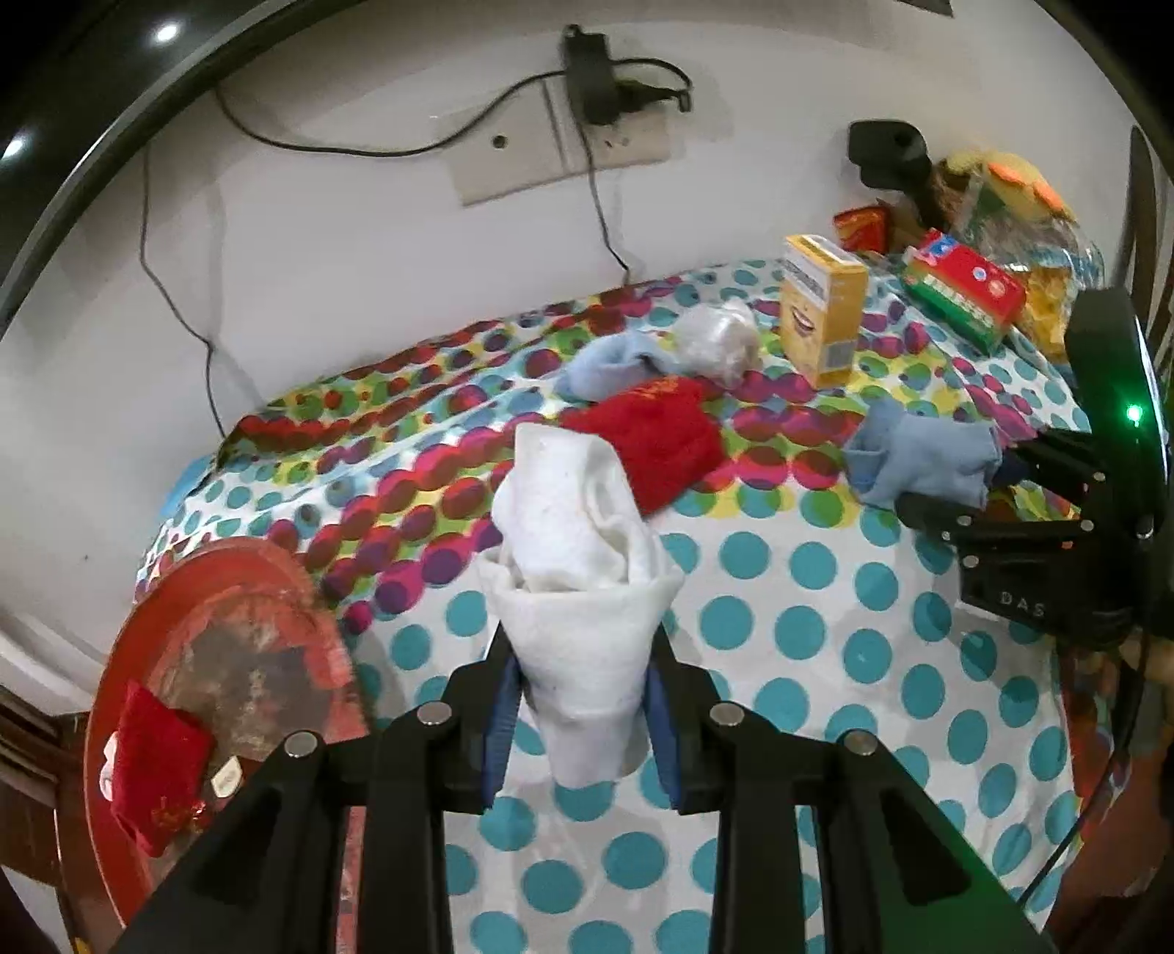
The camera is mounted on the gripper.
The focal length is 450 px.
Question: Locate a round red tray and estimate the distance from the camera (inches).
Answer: (219,624), 9.3 inches

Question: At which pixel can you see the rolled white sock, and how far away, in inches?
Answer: (579,543), 3.9 inches

